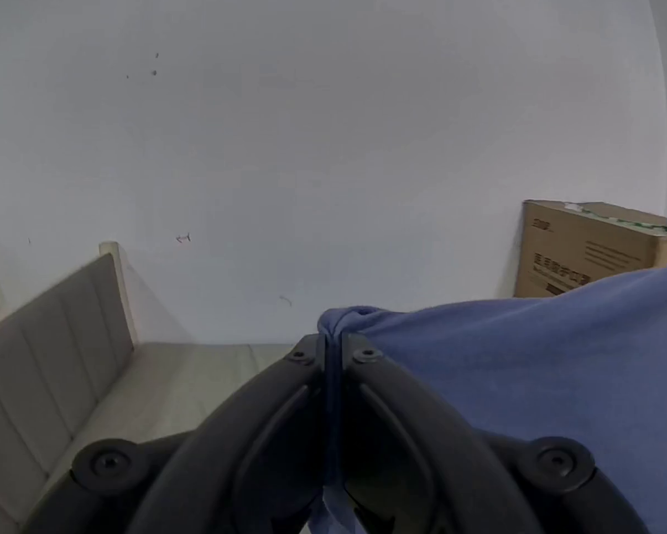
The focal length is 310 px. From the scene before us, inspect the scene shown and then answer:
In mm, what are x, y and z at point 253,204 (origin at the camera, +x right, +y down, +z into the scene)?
(-256, -195, 967)

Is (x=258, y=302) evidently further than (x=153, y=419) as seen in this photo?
Yes

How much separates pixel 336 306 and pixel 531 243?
2.619 ft

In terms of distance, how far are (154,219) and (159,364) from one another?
49.3 cm

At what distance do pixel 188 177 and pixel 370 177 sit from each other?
592 millimetres

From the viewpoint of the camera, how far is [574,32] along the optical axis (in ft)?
2.822

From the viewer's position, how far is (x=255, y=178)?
0.940 m

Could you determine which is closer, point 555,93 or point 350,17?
point 350,17

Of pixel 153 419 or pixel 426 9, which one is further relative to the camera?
pixel 426 9

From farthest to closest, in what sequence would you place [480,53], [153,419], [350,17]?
[480,53]
[350,17]
[153,419]

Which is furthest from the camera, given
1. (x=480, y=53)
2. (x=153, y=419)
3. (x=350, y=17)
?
(x=480, y=53)

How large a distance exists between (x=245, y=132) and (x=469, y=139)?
0.775 meters

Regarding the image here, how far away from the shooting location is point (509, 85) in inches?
36.59

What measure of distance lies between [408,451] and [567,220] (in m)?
1.146

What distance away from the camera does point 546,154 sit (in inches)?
41.06

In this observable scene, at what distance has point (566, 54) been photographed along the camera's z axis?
89.7 cm

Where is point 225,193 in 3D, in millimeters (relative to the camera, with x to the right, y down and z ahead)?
(-346, -225, 943)

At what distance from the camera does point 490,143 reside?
0.999 m

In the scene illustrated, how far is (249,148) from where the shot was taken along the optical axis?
905 mm

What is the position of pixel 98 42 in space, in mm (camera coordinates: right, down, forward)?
(-832, -727, 684)

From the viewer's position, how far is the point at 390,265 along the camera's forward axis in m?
1.101

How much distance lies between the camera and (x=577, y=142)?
1.041 m

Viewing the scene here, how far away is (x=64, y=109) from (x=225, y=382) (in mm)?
1090
